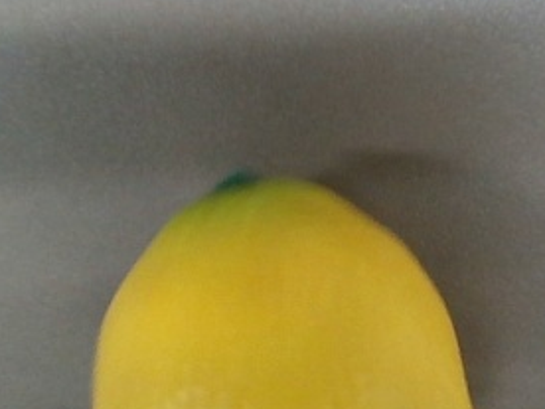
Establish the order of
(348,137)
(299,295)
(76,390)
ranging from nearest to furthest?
(299,295) < (348,137) < (76,390)

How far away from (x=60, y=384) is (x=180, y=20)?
76 millimetres

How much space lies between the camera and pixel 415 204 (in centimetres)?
13.9

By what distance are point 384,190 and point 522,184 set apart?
2.5cm

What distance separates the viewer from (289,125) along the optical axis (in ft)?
0.454

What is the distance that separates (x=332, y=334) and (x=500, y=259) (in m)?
0.048

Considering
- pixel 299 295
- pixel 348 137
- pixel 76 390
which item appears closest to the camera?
pixel 299 295

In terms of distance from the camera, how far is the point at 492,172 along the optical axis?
134mm

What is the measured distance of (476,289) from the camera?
14.1cm

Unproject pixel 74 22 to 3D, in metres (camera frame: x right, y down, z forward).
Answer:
(-0.034, -0.032, 0.139)

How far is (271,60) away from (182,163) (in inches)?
0.99

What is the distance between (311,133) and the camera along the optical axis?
13.8cm

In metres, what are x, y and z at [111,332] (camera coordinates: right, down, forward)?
(-0.024, 0.019, 0.121)

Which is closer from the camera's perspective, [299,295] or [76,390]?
[299,295]

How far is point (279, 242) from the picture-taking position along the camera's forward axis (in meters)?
0.114

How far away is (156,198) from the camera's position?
0.146m

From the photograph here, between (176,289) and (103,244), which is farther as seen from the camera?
(103,244)

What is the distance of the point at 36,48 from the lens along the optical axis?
0.141 meters

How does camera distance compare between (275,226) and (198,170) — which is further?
(198,170)

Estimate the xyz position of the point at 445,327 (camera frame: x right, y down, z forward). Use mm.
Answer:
(28, 19, 120)

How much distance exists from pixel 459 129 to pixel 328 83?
0.025m

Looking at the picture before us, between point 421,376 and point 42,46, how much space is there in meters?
0.088

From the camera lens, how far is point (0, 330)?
0.519ft
